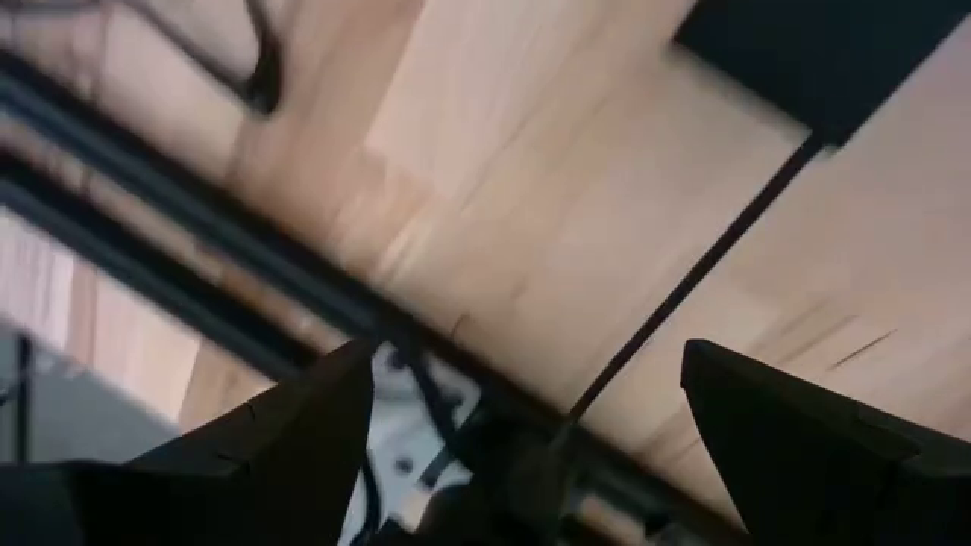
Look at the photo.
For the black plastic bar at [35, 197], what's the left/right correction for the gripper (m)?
left: 0.230 m

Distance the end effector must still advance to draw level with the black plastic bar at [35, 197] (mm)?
approx. 137 mm

